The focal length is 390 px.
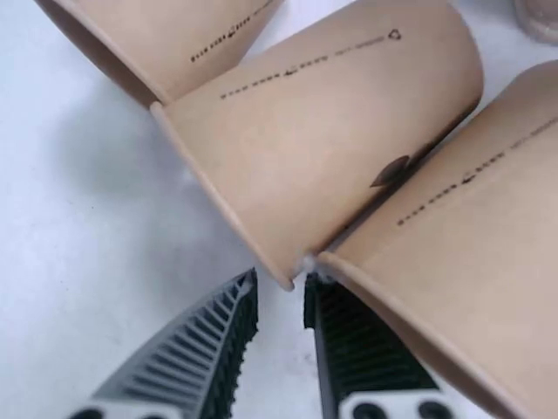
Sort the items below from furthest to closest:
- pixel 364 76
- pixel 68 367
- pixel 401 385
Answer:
1. pixel 68 367
2. pixel 364 76
3. pixel 401 385

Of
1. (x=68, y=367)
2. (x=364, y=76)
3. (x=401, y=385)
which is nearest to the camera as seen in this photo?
(x=401, y=385)

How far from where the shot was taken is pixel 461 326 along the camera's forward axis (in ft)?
0.25

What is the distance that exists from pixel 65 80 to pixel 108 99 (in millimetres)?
29

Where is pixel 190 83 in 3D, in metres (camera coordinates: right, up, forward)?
(-0.030, 0.044, 0.135)

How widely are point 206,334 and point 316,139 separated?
0.06m

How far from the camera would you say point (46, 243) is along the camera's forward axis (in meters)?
0.19

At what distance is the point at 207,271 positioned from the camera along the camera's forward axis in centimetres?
16.7

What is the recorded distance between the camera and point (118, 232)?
180 mm

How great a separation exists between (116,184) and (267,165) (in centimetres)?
10.9

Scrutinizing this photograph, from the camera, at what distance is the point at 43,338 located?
178mm

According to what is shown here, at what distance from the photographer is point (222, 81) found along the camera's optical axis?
10.7cm

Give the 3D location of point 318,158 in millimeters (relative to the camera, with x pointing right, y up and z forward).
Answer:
(11, 14, 107)

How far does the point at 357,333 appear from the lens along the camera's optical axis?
0.10m

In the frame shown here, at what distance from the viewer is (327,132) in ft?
0.35

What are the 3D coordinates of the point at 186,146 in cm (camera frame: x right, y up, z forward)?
(-2.4, 1.6, 10.0)

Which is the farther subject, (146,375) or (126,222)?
(126,222)

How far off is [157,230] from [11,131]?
4.03 inches

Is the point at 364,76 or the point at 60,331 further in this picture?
the point at 60,331

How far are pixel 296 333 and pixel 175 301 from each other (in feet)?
0.17

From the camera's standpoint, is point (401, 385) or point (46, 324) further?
point (46, 324)

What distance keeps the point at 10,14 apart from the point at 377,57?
0.22 meters

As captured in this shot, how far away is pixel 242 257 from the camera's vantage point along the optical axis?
0.17m
